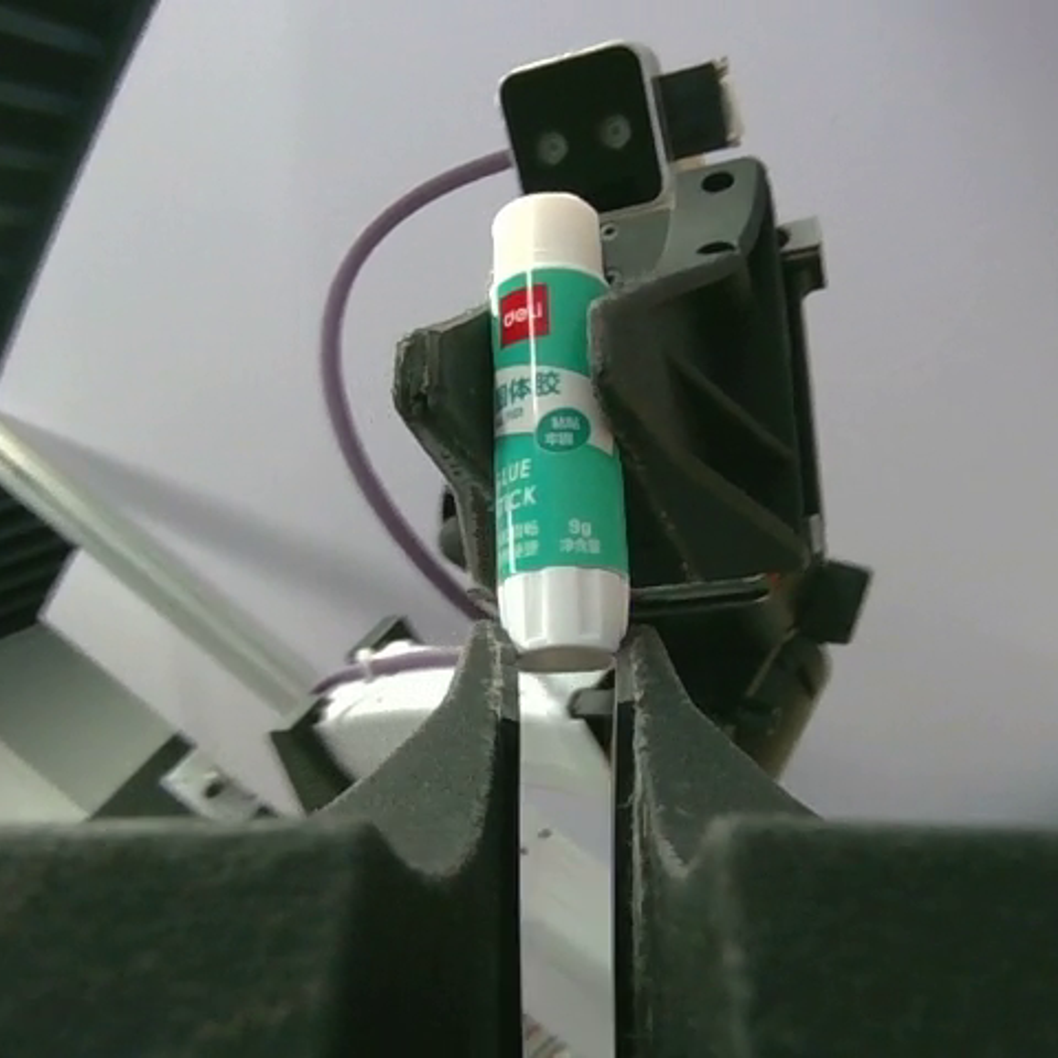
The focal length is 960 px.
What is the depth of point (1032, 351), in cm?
63.0
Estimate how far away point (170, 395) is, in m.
0.842
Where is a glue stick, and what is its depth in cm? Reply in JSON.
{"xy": [560, 530], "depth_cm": 13.4}
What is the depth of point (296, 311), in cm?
77.9
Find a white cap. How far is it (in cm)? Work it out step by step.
Position in the image: (547, 230)
Opposite edges: (495, 240), (601, 231)
Size in pixels = √((601 − 495)² + (240 − 231)²) = 106 px
Actual size ≈ 1.7 cm
Distance from the camera = focal length × actual size ÷ size in pixels = 960 × 1.7 ÷ 106 = 15.4 cm
